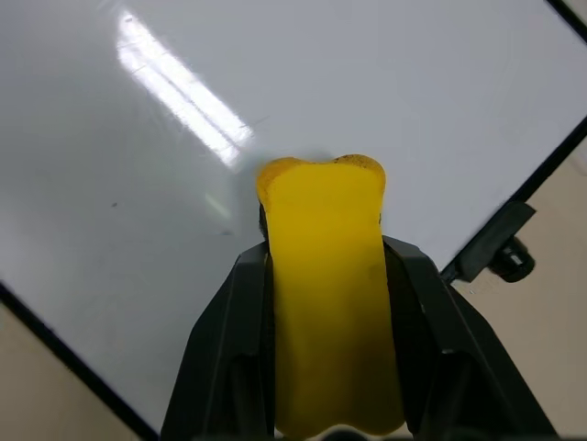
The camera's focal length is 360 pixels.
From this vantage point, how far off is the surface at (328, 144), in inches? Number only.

5

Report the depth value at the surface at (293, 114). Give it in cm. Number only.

12

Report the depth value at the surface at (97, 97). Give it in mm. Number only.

114

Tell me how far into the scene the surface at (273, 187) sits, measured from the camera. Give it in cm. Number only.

9

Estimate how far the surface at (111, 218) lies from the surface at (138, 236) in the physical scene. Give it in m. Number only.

0.01

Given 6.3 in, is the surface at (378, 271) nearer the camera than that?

yes

